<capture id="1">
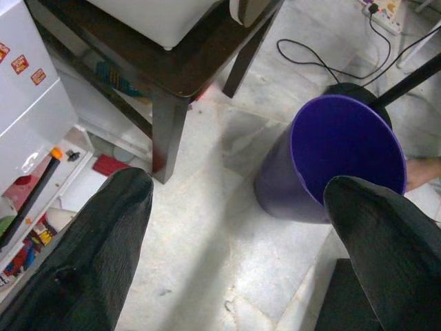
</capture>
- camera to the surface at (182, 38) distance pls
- 390 mm
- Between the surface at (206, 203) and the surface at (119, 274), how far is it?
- 715 mm
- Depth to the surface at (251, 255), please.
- 775 mm
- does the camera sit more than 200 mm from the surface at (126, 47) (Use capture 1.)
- Yes
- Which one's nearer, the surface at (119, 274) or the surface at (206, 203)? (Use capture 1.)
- The surface at (119, 274)
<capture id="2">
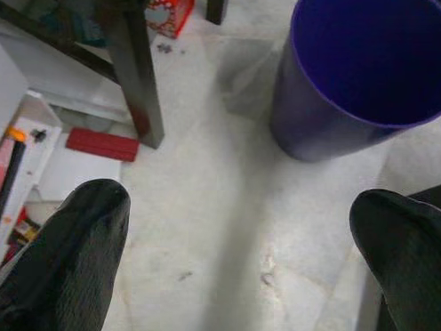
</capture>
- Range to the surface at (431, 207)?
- 82 mm
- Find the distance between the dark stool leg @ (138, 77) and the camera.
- 517 mm
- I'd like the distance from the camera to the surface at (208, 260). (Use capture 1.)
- 740 mm
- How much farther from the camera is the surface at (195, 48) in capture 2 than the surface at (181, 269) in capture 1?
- 162 mm
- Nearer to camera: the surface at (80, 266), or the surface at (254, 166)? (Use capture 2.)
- The surface at (80, 266)
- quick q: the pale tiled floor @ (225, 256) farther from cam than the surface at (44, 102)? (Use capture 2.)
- Yes
